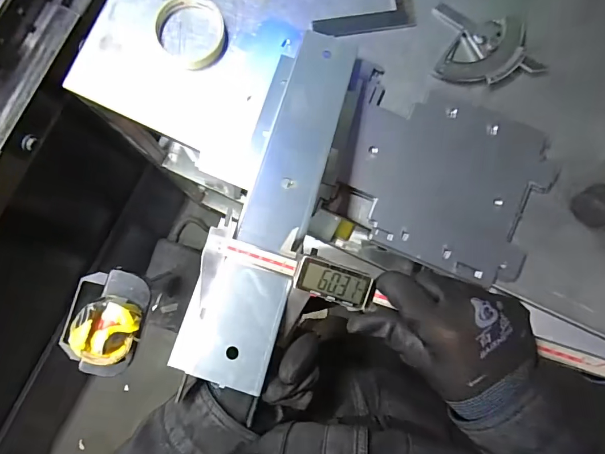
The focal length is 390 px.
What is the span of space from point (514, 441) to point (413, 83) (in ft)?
1.221

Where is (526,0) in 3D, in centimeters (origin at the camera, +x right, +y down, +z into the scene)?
(26.9, -27.6, 50.6)

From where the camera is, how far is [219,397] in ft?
1.020

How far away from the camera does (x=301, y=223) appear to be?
0.341 m

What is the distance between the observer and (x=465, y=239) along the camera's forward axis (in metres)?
0.463

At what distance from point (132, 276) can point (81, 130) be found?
2.221ft

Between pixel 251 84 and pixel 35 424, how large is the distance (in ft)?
4.235

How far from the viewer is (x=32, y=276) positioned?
1.072 meters

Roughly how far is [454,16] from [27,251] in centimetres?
115.5

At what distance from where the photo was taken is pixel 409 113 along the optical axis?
47.0 centimetres

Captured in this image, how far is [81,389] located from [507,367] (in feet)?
4.589

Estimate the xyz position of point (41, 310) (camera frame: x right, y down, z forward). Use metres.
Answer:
(-0.775, 0.248, 1.095)

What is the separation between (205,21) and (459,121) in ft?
1.058

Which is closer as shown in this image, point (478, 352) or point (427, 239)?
point (478, 352)

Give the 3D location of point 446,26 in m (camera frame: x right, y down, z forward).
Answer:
(0.172, -0.242, 0.493)

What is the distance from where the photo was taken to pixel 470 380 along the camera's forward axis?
0.284m

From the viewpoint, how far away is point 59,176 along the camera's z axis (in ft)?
3.469

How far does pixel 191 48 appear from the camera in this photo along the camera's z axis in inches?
18.20

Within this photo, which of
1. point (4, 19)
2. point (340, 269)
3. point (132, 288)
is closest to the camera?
point (340, 269)

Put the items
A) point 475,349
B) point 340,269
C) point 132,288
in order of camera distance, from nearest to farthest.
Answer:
point 475,349 < point 340,269 < point 132,288

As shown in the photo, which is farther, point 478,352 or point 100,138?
point 100,138

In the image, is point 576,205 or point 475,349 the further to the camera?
point 576,205

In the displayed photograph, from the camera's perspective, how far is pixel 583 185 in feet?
1.596
